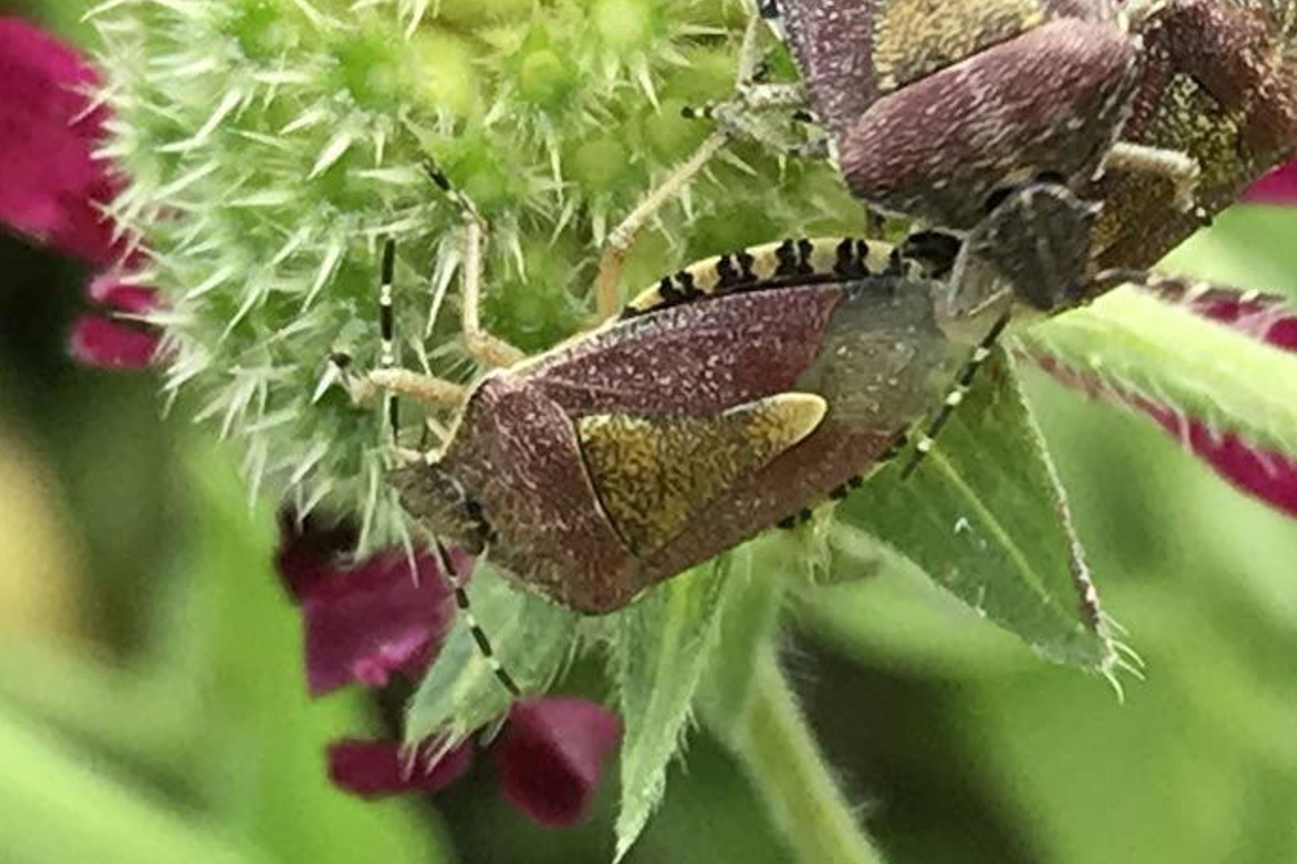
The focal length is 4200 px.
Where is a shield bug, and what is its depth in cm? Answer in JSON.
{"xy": [677, 414], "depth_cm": 7.7}
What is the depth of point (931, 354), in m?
0.078
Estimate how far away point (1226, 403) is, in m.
0.082
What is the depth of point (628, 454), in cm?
7.8
